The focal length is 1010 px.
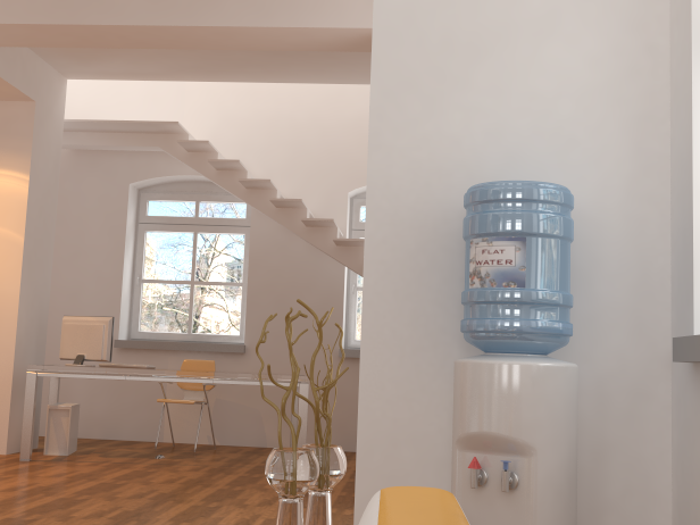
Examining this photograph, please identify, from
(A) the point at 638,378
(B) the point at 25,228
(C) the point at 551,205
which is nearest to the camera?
(C) the point at 551,205

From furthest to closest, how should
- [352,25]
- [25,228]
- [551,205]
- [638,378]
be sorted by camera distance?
[25,228] > [352,25] > [638,378] > [551,205]

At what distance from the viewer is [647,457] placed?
3631 millimetres

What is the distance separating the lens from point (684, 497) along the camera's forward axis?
3.44 metres

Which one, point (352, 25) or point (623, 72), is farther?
point (352, 25)

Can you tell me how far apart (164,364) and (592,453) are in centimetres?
716

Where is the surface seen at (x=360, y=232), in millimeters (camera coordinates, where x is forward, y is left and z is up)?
(10581, -113, 318)

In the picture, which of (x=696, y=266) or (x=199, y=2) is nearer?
(x=696, y=266)

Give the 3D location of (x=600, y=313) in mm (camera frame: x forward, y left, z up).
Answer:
(3694, -911, -183)

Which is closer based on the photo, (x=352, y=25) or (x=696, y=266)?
(x=696, y=266)

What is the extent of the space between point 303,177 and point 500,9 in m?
6.59

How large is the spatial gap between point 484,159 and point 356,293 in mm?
6791

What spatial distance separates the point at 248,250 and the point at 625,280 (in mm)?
7248

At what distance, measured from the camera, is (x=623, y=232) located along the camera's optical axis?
372 centimetres

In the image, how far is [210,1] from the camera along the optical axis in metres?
6.48

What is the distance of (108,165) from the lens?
10.5 metres

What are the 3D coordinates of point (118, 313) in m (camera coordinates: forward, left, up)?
(10.34, 2.37, -0.52)

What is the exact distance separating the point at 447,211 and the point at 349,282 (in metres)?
6.81

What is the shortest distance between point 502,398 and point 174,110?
311 inches

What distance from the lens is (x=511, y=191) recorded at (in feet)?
10.9

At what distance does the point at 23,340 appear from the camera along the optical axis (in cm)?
857

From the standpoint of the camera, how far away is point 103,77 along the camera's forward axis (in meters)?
9.25

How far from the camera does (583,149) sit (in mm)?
3759
